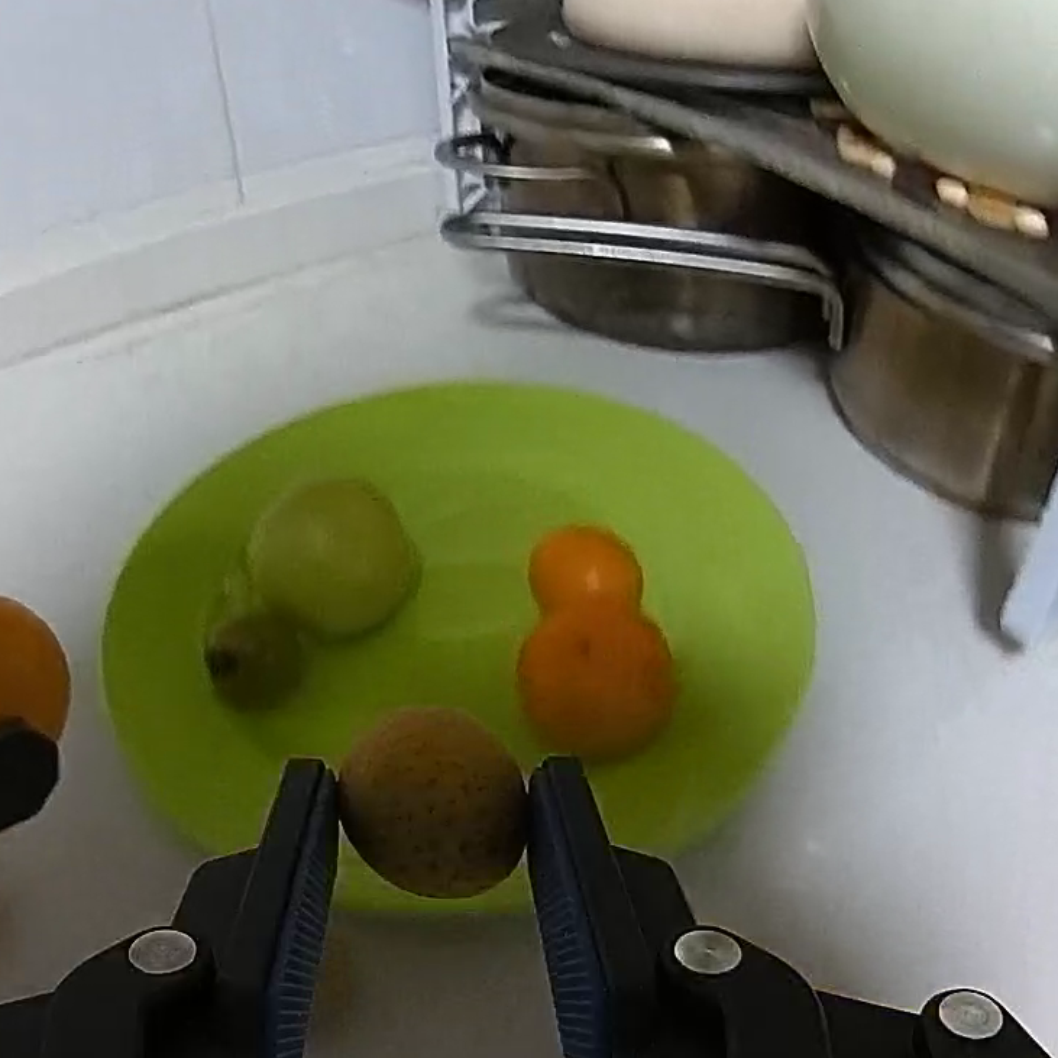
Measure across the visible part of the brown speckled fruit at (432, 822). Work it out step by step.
Real span ≈ 2.7 cm
Endpoints: (432, 707), (432, 899)
Span in the image = 899 - 707 = 192 px
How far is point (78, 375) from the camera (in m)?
0.436
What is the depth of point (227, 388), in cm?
41.0
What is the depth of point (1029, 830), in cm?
20.4
